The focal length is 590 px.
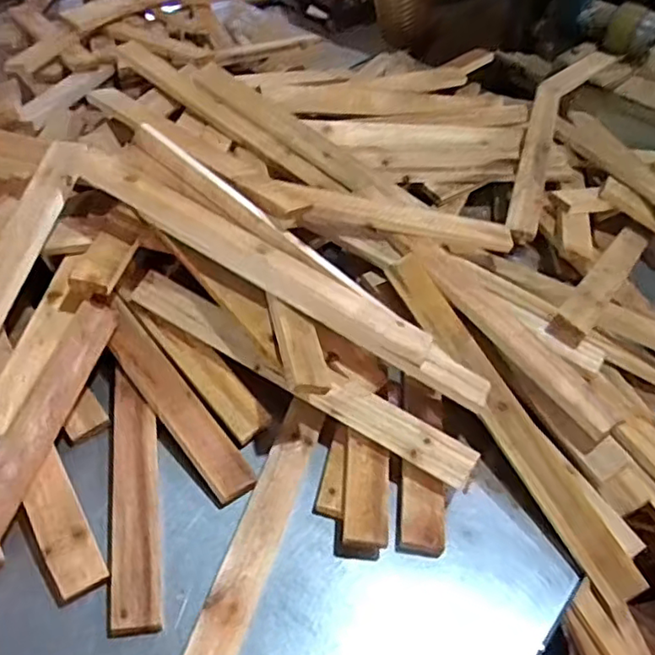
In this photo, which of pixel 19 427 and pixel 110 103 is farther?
pixel 110 103

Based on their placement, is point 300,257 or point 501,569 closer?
point 501,569

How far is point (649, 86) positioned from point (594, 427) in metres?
1.150

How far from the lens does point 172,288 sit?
32.16 inches

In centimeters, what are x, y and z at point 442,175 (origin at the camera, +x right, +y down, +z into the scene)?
(22.0, -28.9, 113.2)

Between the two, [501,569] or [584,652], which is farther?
[584,652]

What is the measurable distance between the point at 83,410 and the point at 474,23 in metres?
1.854

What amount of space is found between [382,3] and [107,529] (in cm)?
162.5

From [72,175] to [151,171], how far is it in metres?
0.109

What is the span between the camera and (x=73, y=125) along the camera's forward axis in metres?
1.012

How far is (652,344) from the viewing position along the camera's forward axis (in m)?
0.889

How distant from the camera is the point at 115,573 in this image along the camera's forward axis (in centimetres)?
61.6

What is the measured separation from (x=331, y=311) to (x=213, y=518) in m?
0.281

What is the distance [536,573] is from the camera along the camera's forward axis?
682mm

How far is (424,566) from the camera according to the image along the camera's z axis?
675 mm

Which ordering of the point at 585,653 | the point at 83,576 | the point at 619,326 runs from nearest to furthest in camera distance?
the point at 83,576 → the point at 619,326 → the point at 585,653

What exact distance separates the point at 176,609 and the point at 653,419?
0.670m

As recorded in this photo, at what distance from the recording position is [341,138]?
1102 millimetres

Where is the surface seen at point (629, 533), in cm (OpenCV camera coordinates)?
(35.5, 24.2, 69.8)

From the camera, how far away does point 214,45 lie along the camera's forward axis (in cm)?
147.3

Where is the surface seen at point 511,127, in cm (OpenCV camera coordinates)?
(39.2, -42.4, 126.3)

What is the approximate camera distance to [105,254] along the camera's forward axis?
2.486ft

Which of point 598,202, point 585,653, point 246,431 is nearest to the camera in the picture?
point 246,431
